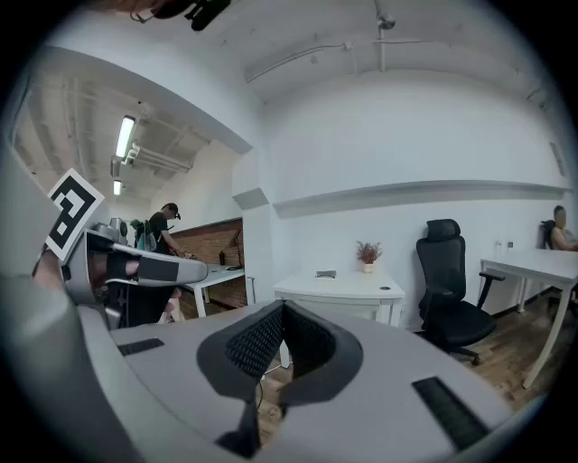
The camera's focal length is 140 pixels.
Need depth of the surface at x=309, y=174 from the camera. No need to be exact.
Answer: 1.3 m
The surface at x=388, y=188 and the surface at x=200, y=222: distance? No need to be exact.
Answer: 2.6 m
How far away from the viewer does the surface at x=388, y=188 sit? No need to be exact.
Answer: 1.0 m
